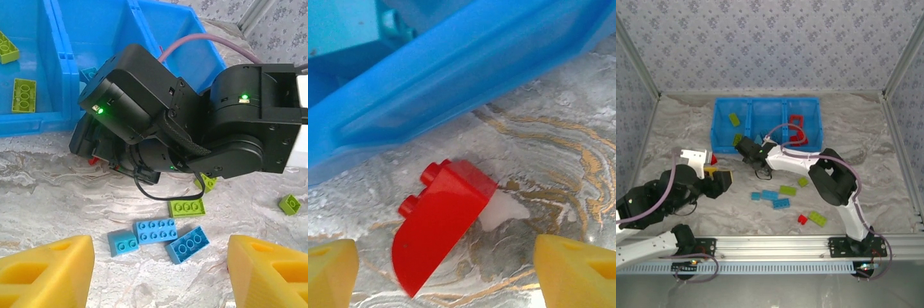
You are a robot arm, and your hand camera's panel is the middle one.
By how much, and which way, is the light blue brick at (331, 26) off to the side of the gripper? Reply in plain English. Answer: Roughly 0.041 m to the left for the light blue brick at (331, 26).
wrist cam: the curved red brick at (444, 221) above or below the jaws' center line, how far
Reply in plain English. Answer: Move 0.015 m up.
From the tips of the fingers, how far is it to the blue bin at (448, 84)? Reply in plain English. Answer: My estimate: 0.061 m.
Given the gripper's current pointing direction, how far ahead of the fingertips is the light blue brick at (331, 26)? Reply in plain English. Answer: It's 0.032 m.
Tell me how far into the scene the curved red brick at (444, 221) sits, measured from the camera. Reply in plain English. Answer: Approximately 0.084 m.
